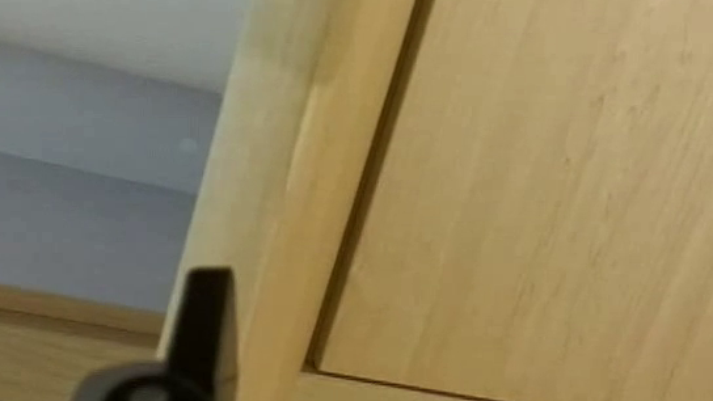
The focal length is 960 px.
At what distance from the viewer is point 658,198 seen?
61.5 centimetres

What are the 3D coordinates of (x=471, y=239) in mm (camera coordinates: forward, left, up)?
(594, -70, -24)

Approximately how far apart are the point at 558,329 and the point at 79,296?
1.025 feet

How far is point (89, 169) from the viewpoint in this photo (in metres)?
0.794

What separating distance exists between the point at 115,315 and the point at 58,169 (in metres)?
0.237

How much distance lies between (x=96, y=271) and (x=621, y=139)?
35.6 cm

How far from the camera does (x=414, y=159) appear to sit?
0.568m

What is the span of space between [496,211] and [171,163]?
32.9cm

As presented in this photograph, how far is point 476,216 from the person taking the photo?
58.9 cm

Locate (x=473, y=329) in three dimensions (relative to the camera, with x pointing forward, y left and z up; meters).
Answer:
(0.615, -0.074, -0.083)

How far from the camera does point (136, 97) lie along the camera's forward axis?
2.568 ft

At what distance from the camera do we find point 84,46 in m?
0.656

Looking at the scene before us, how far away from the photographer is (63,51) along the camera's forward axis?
2.188 ft

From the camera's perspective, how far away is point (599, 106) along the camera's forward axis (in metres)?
0.583

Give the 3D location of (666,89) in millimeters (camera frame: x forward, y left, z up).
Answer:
(589, -187, 67)

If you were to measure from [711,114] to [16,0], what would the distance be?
0.449 meters

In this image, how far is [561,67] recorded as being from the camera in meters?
0.569

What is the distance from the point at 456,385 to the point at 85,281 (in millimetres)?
256
